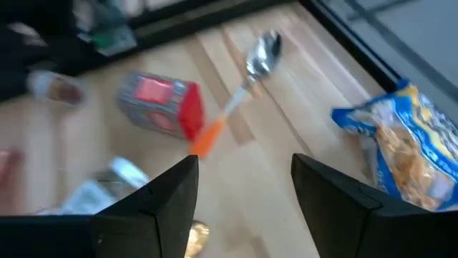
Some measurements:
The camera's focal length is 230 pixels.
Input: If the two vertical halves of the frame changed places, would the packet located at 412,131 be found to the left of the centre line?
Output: yes
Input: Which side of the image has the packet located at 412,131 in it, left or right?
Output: right
